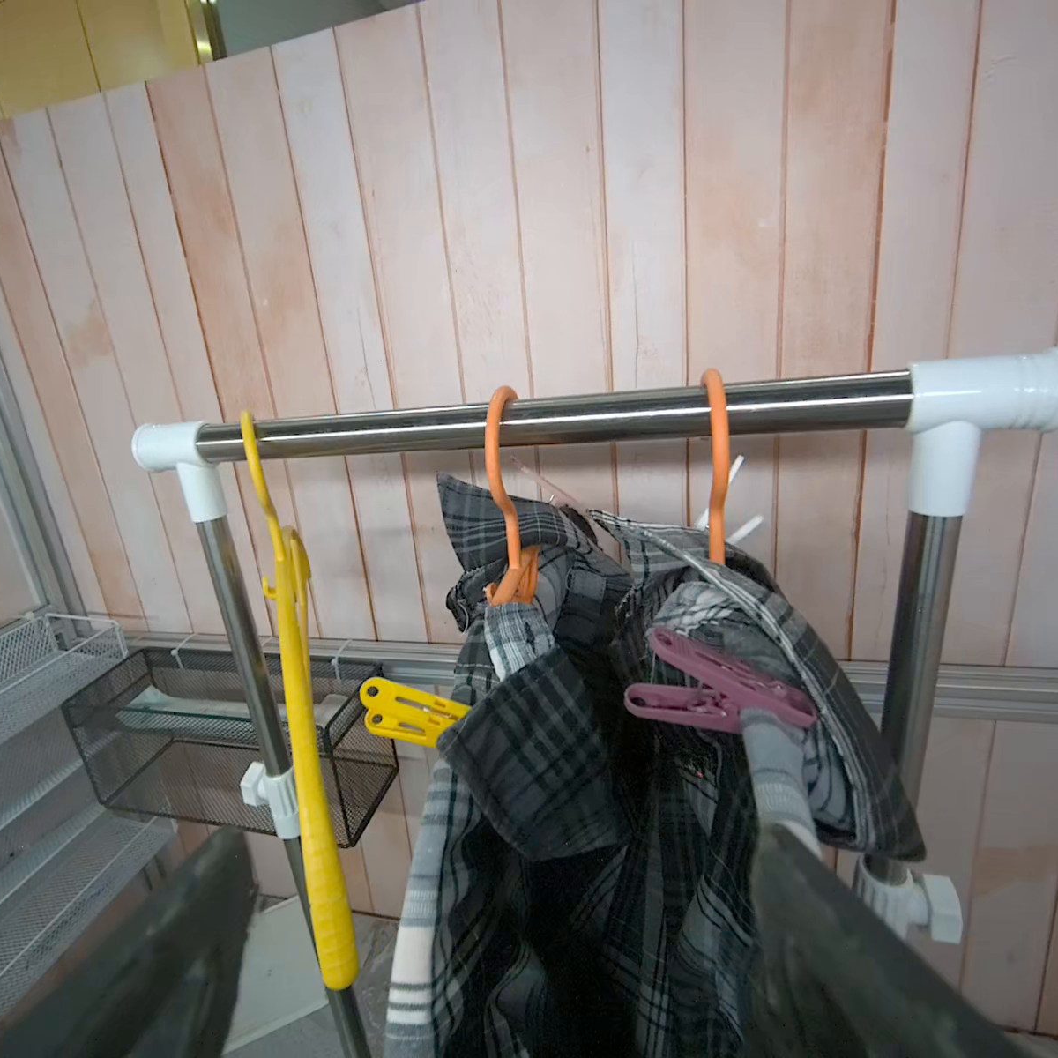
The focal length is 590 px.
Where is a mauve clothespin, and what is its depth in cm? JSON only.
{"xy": [718, 686], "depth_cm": 19.7}
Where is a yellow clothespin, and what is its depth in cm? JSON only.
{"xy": [407, 711], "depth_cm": 24.8}
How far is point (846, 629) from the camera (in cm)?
53.3
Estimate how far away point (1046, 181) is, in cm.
40.0
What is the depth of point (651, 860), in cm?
29.0
